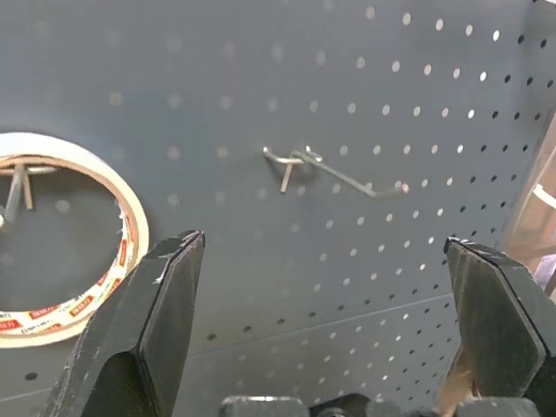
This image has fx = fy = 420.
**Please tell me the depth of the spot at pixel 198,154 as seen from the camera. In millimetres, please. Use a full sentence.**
Measured from the camera, the spot at pixel 198,154 is 220 mm away.

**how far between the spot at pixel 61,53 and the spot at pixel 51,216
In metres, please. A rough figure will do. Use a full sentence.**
The vector from the spot at pixel 61,53 to the spot at pixel 51,216 has a length of 0.07 m.

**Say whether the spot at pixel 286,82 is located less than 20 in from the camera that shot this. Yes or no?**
yes

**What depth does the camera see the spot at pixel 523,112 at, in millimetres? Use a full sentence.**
In camera coordinates, the spot at pixel 523,112 has a depth of 319 mm.

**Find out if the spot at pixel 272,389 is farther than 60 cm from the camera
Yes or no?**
no

